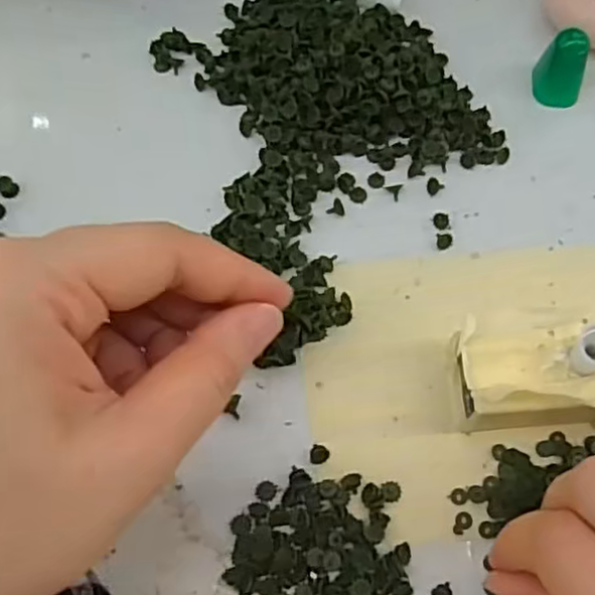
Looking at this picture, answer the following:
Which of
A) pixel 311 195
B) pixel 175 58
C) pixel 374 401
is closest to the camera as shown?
pixel 374 401

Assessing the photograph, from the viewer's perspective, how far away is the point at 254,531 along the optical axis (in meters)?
0.231

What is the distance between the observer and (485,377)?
21.4 cm

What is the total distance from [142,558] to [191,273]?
11.2 cm

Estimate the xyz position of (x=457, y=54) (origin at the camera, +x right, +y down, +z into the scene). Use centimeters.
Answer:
(7.3, -10.9, 30.2)

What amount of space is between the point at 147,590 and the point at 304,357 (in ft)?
0.314

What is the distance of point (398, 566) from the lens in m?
0.220

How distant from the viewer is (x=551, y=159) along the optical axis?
0.281 meters

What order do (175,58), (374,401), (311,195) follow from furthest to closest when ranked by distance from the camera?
(175,58) → (311,195) → (374,401)

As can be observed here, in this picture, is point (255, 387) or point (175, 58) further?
point (175, 58)

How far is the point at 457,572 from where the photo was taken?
22.2 centimetres

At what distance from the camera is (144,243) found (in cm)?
17.1

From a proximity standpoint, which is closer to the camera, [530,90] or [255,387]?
[255,387]

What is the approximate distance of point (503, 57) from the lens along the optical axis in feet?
0.990

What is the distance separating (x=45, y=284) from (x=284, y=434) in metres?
0.118

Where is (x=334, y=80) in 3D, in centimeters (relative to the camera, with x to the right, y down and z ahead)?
(1.7, -9.1, 28.7)

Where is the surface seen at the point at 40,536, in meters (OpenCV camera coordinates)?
(-0.054, 0.051, 0.148)

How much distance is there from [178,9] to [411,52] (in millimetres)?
112

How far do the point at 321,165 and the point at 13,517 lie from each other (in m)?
0.186

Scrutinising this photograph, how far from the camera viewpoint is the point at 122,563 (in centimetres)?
23.4

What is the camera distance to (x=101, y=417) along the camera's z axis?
0.156 metres

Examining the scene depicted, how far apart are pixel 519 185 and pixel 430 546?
151 millimetres
